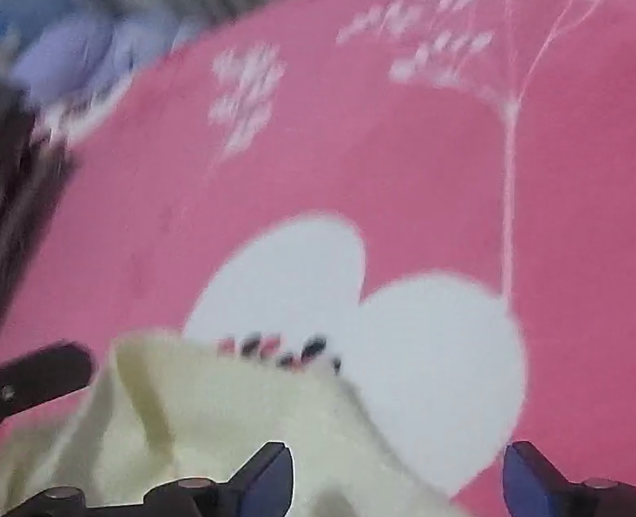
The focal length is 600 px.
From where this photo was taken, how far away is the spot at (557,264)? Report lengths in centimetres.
Approximately 21 cm

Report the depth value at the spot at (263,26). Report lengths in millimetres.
Approximately 535 mm

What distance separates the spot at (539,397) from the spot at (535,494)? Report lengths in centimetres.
Approximately 9 cm

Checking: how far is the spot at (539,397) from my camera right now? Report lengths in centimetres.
Approximately 18 cm

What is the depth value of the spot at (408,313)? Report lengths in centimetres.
Approximately 23 cm

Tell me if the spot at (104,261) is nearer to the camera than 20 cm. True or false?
False

